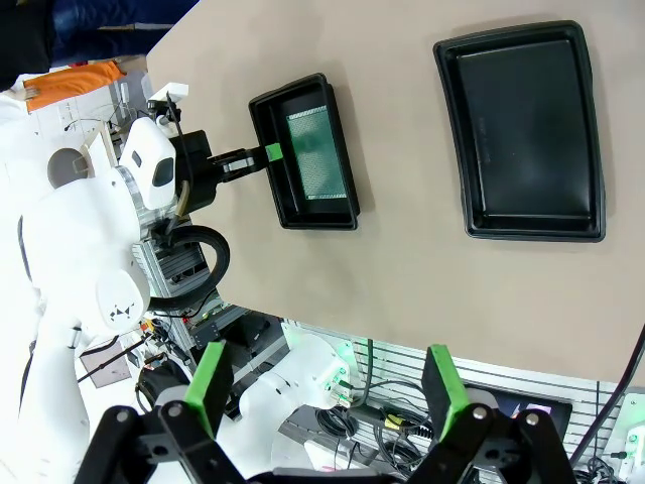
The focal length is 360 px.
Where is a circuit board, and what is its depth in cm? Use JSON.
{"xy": [317, 151], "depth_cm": 45.8}
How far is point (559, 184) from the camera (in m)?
0.28
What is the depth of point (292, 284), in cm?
61.7
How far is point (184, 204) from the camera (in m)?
0.35
